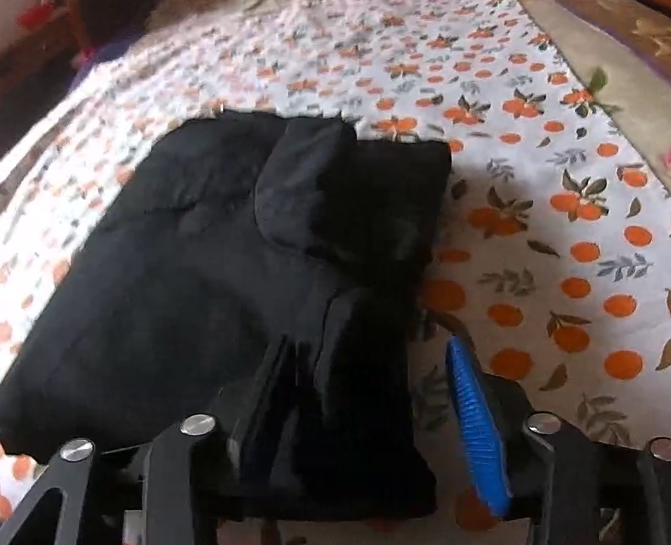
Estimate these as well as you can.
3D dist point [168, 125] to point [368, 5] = 21.2in.
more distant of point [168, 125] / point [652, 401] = Point [168, 125].
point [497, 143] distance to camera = 13.9in.
